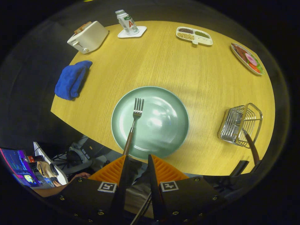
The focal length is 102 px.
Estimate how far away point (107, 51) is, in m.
0.374
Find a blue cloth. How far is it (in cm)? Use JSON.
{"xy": [72, 80], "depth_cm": 30.3}
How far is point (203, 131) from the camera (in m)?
0.238
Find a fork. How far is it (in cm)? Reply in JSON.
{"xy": [134, 121], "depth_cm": 28.0}
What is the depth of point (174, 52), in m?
0.289
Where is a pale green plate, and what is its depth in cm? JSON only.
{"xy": [168, 103], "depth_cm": 26.6}
